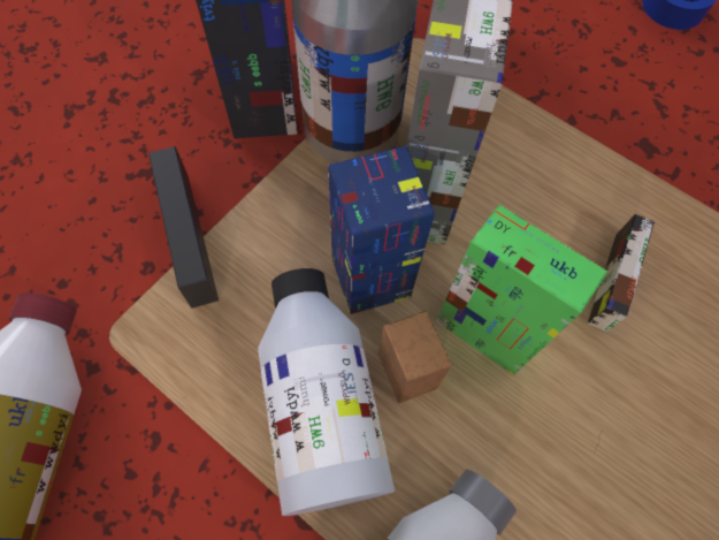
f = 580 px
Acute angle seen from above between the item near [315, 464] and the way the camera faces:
15°
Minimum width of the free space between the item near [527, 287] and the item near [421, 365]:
0.7 in
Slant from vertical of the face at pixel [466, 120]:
0°
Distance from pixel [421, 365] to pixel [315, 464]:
2.7 in
